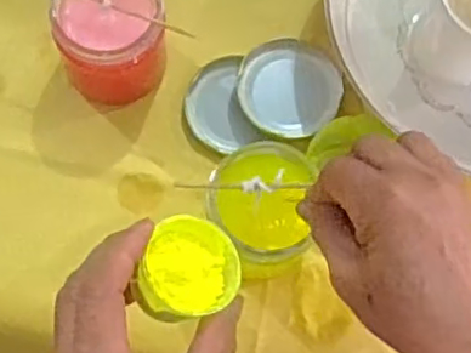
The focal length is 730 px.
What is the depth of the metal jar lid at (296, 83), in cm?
48.9
